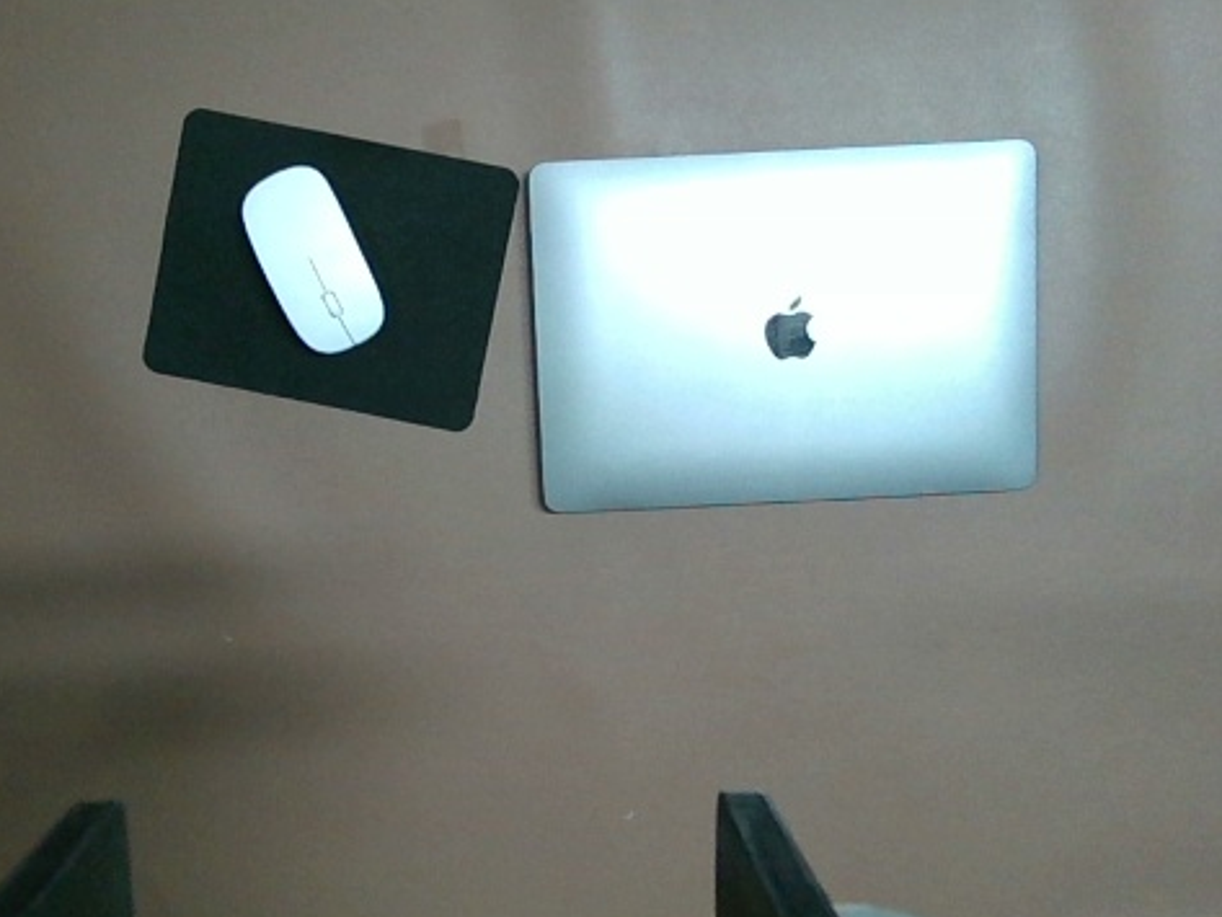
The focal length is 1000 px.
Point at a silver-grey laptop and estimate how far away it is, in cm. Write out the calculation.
Position in the image: (773, 326)
Edges: (534, 338), (1035, 314)
Apparent size = √((1035 - 534)² + (338 - 314)²) = 502 px
Actual size ≈ 30.3 cm
Depth = focal length · actual size / apparent size = 1000 · 30.3 / 502 = 60.4 cm
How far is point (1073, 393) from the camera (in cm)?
61.1
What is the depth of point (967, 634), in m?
0.627
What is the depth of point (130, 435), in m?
0.623
